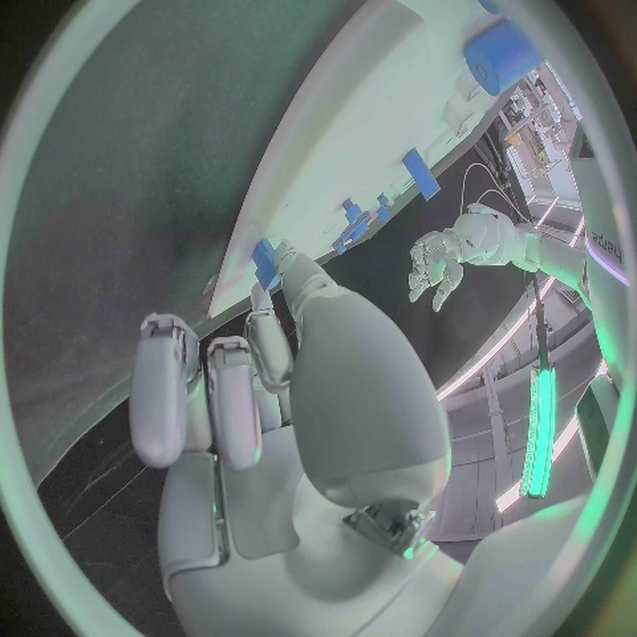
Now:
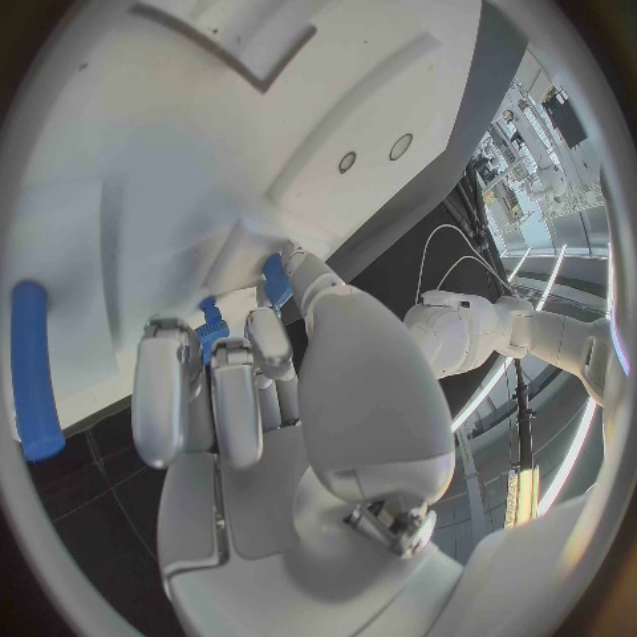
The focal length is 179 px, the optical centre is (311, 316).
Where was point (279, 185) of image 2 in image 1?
[431, 147]
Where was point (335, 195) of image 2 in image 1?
[438, 151]
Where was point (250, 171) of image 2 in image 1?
[429, 142]
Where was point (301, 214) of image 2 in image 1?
[428, 158]
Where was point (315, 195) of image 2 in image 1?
[435, 151]
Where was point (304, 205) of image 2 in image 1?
[431, 154]
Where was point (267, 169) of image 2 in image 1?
[432, 142]
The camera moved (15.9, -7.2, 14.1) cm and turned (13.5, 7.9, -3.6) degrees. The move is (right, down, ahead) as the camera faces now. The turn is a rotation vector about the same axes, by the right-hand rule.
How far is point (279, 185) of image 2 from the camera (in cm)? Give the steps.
Match in image 1: (431, 147)
Lens distortion: too large to triangulate
Depth ≈ 8.1 cm
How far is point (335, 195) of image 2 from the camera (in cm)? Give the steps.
Match in image 1: (438, 151)
Lens distortion: too large to triangulate
Depth ≈ 11.2 cm
